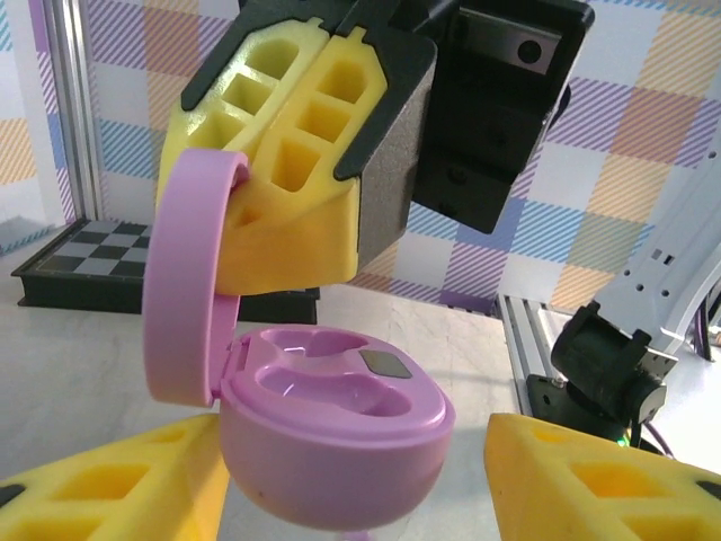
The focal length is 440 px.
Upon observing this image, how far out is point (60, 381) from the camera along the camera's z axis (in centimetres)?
42.6

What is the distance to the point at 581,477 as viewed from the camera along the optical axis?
69mm

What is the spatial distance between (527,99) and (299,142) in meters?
0.07

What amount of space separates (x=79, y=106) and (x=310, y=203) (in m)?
0.79

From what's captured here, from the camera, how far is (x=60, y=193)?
0.74m

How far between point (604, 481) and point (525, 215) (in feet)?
2.16

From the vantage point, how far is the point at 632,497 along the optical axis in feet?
0.20

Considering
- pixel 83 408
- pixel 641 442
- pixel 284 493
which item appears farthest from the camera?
pixel 641 442

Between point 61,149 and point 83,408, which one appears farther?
point 61,149

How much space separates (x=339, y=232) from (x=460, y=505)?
0.35m

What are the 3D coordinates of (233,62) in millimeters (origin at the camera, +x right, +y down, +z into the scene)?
(-29, -50, 106)

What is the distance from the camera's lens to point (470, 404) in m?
0.48

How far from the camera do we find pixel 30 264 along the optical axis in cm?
52.7

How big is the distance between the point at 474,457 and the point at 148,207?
67.5 cm

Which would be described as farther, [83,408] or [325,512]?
[83,408]

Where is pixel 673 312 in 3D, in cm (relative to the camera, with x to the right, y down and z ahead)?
(25.0, 3.2, 34.4)

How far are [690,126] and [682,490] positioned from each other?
2.325ft

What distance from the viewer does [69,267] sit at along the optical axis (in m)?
0.53

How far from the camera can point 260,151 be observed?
3.76 inches

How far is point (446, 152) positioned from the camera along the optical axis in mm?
138

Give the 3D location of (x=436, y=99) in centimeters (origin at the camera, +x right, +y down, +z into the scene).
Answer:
(2.4, -5.1, 13.0)

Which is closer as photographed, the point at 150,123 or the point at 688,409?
the point at 688,409

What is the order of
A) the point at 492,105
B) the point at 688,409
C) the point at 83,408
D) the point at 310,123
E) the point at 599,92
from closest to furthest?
1. the point at 310,123
2. the point at 492,105
3. the point at 83,408
4. the point at 688,409
5. the point at 599,92
